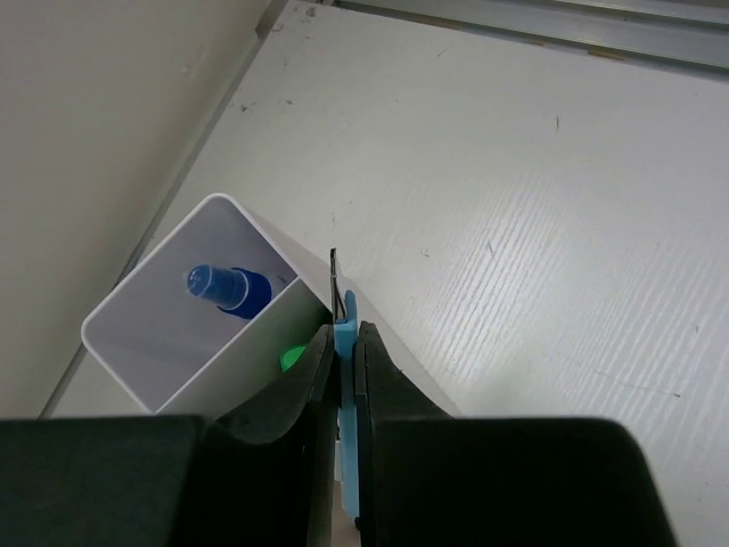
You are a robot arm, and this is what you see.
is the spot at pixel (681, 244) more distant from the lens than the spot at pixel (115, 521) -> Yes.
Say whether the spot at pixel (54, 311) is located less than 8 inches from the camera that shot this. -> No.
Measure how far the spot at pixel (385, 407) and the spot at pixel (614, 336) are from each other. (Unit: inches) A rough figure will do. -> Around 8 inches, point to point.
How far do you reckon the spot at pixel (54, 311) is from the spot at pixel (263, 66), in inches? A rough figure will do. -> Close to 11 inches.
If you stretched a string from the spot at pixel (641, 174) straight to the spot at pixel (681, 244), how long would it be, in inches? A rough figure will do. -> Estimated: 2 inches.
